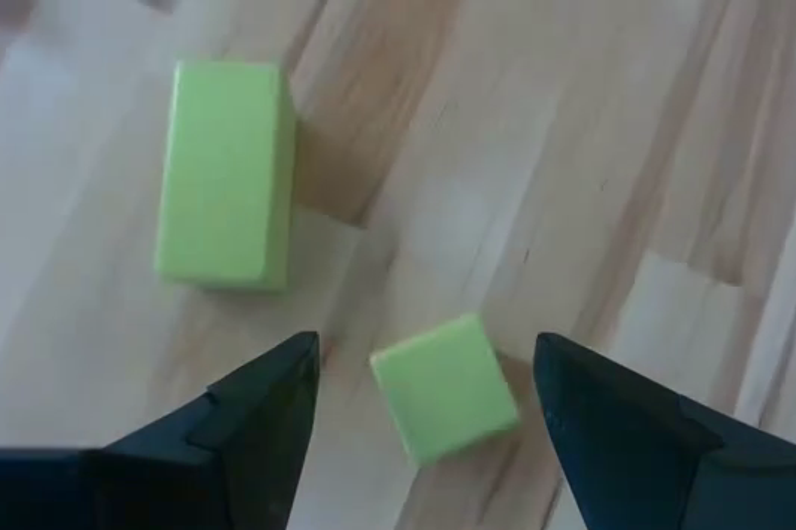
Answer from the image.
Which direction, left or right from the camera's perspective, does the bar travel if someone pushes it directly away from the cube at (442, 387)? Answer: left
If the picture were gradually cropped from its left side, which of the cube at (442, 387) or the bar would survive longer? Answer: the cube
